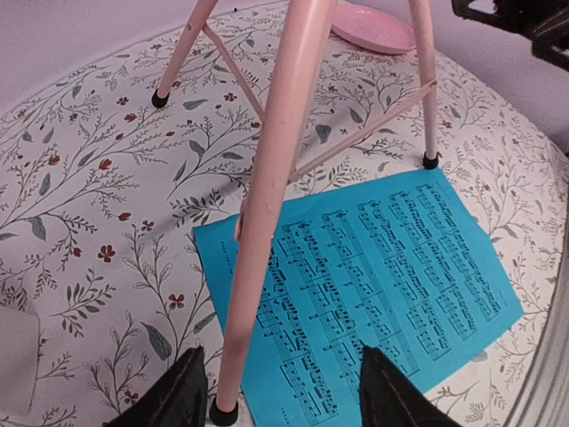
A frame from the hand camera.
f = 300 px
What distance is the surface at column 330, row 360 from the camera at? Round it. Roughly 0.21 m.
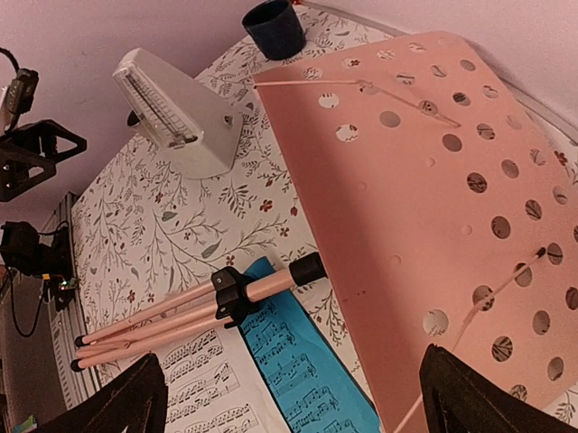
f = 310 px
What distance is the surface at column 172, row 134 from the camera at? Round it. Roughly 0.38 m.
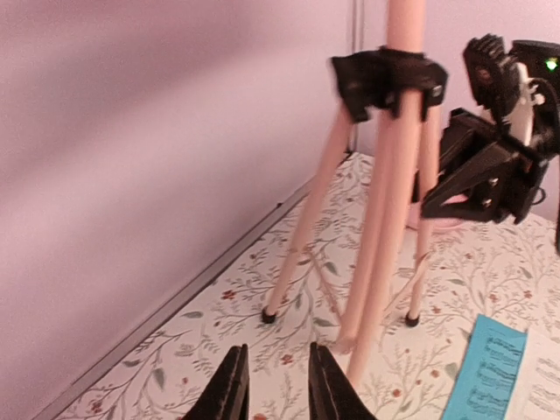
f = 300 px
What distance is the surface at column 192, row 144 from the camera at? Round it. Roughly 0.37 m.
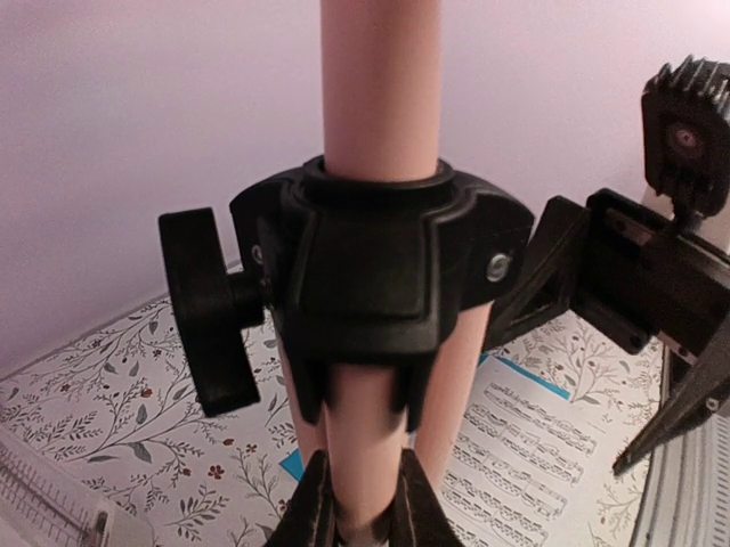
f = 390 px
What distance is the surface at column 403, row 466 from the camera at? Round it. Roughly 0.08 m.
